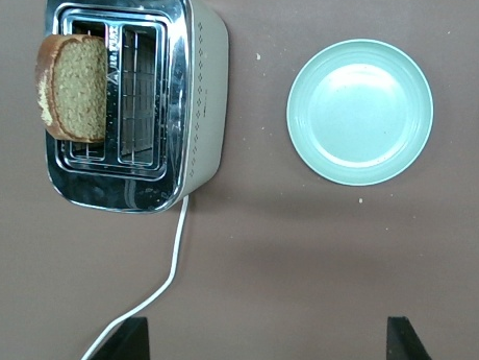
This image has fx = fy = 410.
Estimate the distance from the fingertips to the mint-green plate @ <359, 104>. Distance is 17.3 inches.
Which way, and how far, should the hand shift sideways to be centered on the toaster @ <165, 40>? 4.6 inches left, roughly.
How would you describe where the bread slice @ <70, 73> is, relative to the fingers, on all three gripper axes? Should be 8.0 inches left, 5.4 inches up and 9.0 inches forward.
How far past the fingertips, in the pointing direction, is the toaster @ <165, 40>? That'd be 9.7 inches.
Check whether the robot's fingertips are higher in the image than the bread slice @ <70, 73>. No.
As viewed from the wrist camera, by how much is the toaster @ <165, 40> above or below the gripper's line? Around 6.7 inches up, I think.
